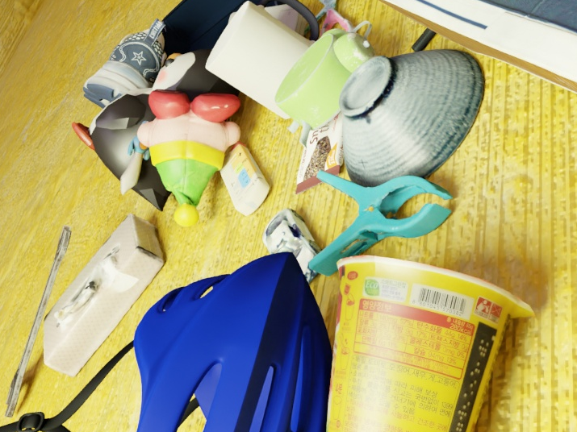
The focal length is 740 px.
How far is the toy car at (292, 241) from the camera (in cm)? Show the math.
Edges: (263, 233), (316, 274)
Actual size across the view: about 5.6 cm
Apparent size = sqrt((316 - 263)^2 + (274 - 233)^2) = 67 px
Distance from the camera = focal length * actual size / apparent size = 740 * 5.6 / 67 = 61.9 cm
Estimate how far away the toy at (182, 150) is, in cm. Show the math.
Edges: (185, 94), (185, 227)
Actual size across the view: about 13.9 cm
Apparent size = 227 - 94 = 133 px
Distance from the camera = focal length * actual size / apparent size = 740 * 13.9 / 133 = 77.3 cm
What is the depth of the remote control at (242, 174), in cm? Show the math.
Edges: (228, 152), (260, 205)
Actual size across the view: about 6.4 cm
Apparent size = sqrt((260 - 228)^2 + (205 - 152)^2) = 62 px
Distance from the camera = focal length * actual size / apparent size = 740 * 6.4 / 62 = 76.4 cm
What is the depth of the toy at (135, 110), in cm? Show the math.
Edges: (110, 172), (232, 87)
Actual size across the view: about 17.3 cm
Apparent size = sqrt((232 - 110)^2 + (172 - 87)^2) = 149 px
Distance from the camera = focal length * actual size / apparent size = 740 * 17.3 / 149 = 85.9 cm
